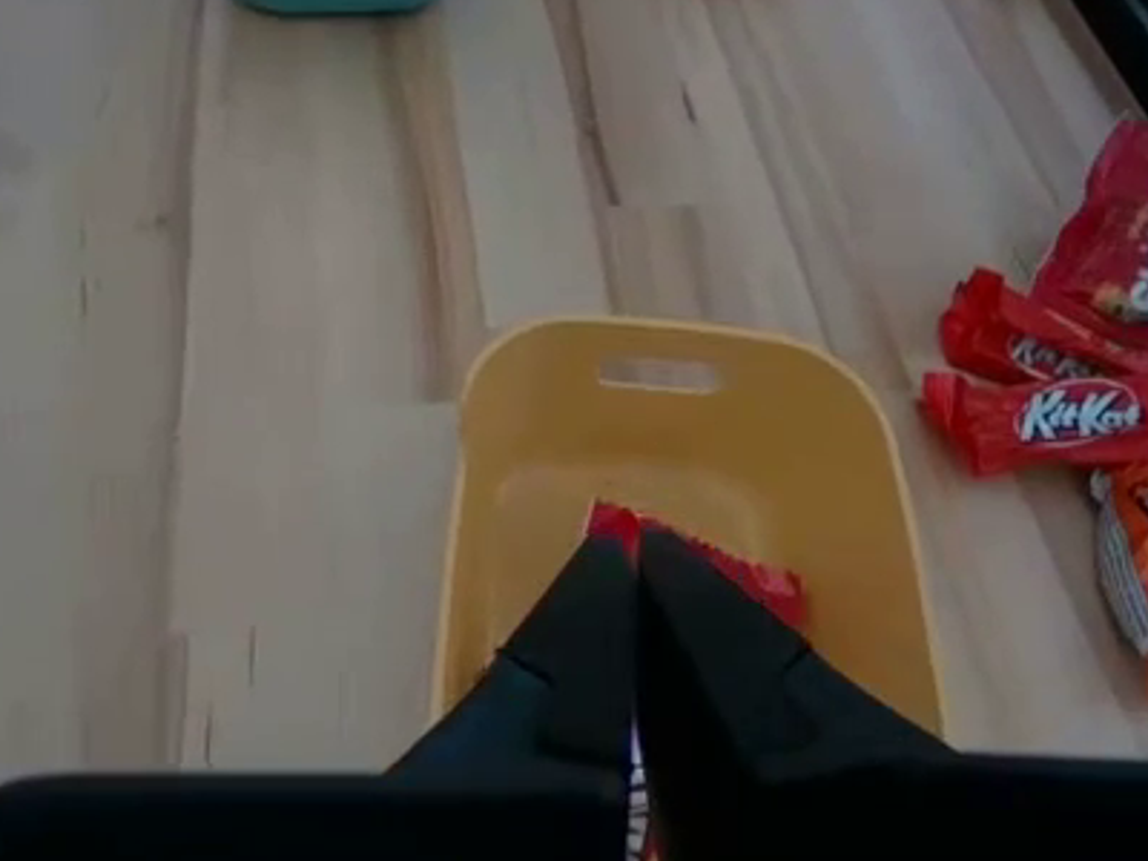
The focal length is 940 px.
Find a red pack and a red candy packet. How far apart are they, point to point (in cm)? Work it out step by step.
Red pack: at (1129, 420), depth ≈ 27.8 cm
Red candy packet: at (1014, 340), depth ≈ 30.4 cm
Offset across the image ≈ 3.3 cm
Depth offset = 30.4 - 27.8 = 2.6 cm
Total distance = √(offset across the image² + depth offset²) = √(3.3² + 2.6²) = 4.2 cm
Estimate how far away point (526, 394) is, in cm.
25.3
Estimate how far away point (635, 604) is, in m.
0.09
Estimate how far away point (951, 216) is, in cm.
34.9
